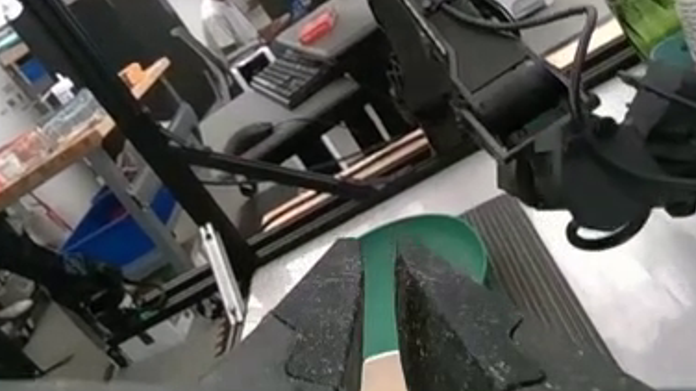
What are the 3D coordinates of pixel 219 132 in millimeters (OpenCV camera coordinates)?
(-356, -175, 1631)

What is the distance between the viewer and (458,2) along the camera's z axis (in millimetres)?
502

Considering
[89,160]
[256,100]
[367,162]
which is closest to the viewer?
[367,162]

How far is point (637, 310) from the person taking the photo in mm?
506

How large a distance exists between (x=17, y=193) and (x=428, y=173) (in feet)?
8.103

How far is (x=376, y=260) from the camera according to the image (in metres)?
0.759

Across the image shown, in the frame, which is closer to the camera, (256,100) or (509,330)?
(509,330)

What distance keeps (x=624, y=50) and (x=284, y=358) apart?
0.916m

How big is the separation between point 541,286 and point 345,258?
0.530 meters

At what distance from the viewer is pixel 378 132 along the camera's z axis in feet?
4.409

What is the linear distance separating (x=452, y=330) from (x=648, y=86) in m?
0.445

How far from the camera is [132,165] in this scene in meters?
3.249

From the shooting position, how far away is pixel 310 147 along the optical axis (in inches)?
52.42

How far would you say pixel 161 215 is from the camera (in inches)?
126.88

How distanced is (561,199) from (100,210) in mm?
3373

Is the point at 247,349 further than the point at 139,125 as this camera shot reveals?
No

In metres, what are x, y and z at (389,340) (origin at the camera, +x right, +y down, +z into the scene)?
(0.043, 0.152, 0.639)

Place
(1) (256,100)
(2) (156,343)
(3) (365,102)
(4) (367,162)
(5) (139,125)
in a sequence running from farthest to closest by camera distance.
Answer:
1. (2) (156,343)
2. (1) (256,100)
3. (3) (365,102)
4. (4) (367,162)
5. (5) (139,125)

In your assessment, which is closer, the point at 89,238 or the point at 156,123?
the point at 156,123

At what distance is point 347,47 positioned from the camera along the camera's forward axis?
128.1 centimetres

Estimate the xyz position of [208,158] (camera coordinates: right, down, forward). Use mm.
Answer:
(-210, -56, 888)

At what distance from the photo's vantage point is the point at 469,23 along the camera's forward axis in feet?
1.615

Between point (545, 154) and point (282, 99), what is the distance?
1.102 metres
